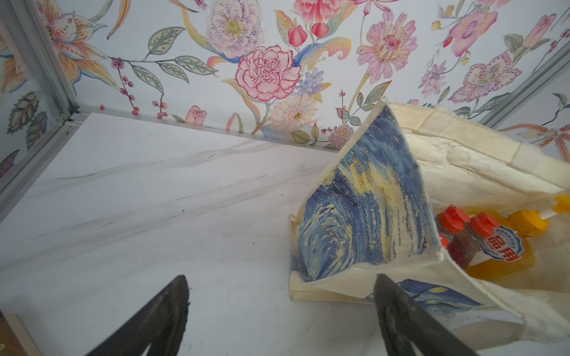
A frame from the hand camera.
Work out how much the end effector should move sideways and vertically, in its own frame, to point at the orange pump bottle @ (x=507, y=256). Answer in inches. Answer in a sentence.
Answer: In the tool frame, pointing the fingers straight at the orange pump bottle @ (x=507, y=256) calls for a shift of 13 inches right and 6 inches down.
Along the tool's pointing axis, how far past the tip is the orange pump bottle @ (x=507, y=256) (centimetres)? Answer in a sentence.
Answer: Counting only the direction the gripper points, the orange pump bottle @ (x=507, y=256) is ahead of the jaw tips by 15 centimetres.
